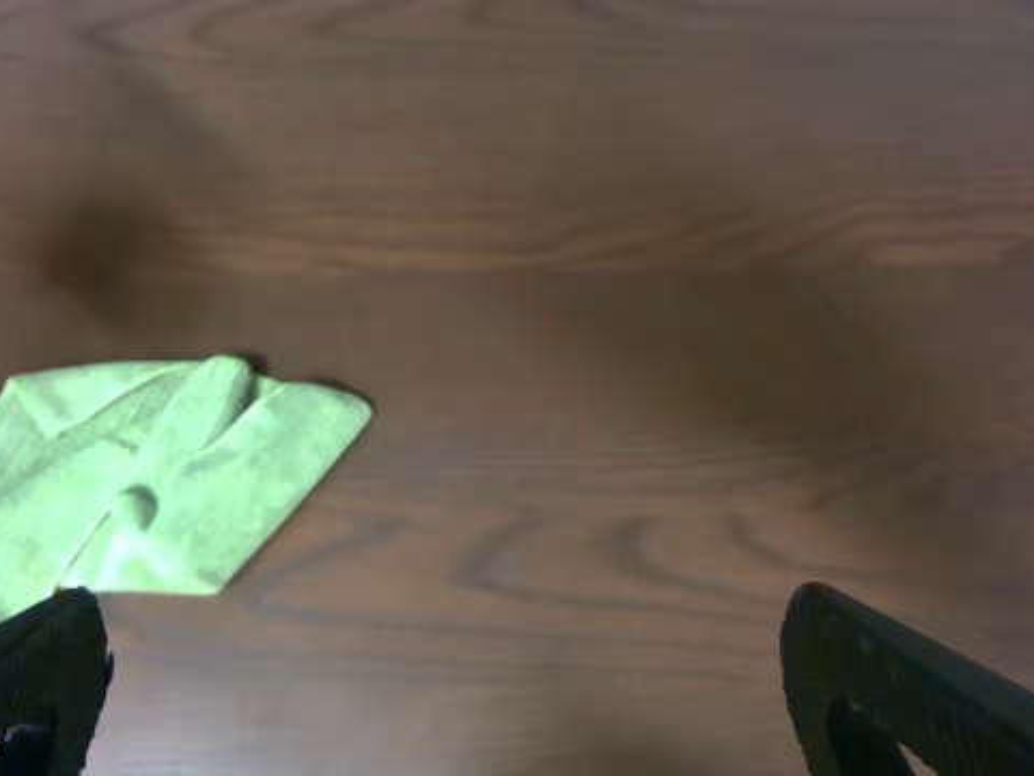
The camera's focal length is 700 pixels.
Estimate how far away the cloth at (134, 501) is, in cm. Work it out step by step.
Real size: about 15.5 cm
Edge pixels: (109, 366), (151, 590)
Size in pixels = sqrt((151 - 109)^2 + (590 - 366)^2) = 228 px
Distance from the camera = focal length * real size / size in pixels = 700 * 15.5 / 228 = 47.6 cm
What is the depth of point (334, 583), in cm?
43.4
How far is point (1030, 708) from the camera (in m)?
0.061
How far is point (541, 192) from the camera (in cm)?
53.3
